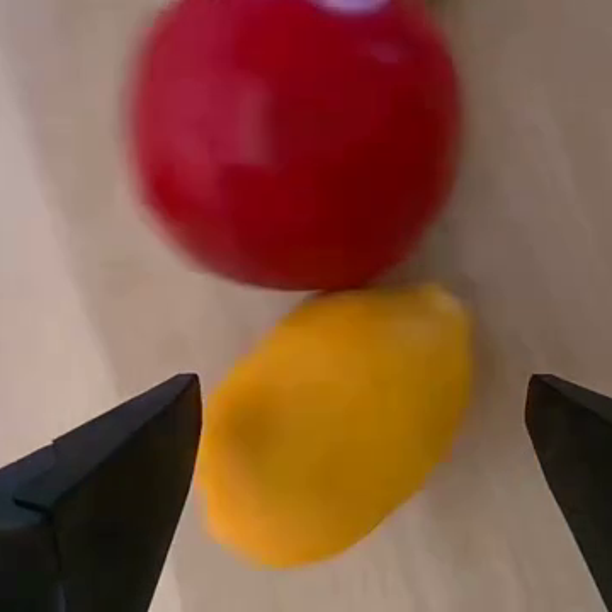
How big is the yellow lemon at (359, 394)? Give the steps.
True size ≈ 7.1 cm
Edges: (213, 535), (458, 300)
Size in the image = √((458 − 213)² + (535 − 300)²) = 339 px
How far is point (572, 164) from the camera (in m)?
0.139
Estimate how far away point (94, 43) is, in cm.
15.4
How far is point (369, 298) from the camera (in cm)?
11.3
